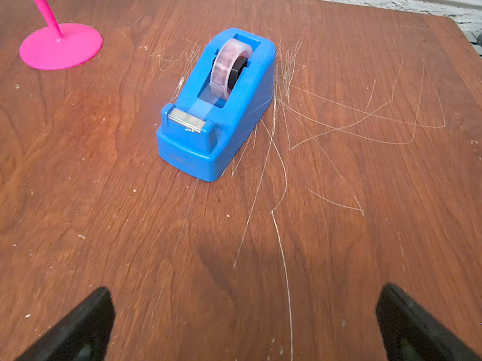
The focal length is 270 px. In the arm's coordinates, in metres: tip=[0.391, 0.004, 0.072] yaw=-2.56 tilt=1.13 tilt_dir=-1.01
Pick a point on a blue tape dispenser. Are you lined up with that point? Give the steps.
Blue tape dispenser: at (224, 99)
Going straight down, the gripper lands at: (243, 325)
Gap right in the image: about -0.017 m
Gap up in the image: about 0.126 m
Image right, in the arm's axes = (cos(yaw), sin(yaw)) = (cos(-2.56), sin(-2.56)) = (-0.836, -0.549)
Image up, in the arm's axes = (-sin(yaw), cos(yaw)) = (0.549, -0.836)
Move = gap right * image right + gap up * image up = -0.017 * (-0.836, -0.549) + 0.126 * (0.549, -0.836) = (0.083, -0.096) m
Target = tip + move = (0.391, 0.004) + (0.083, -0.096) = (0.474, -0.092) m
Length of the move = sqrt(0.083^2 + (-0.096)^2) = 0.127 m
Lined up (within 0.02 m)? 0.127 >= 0.02, so no
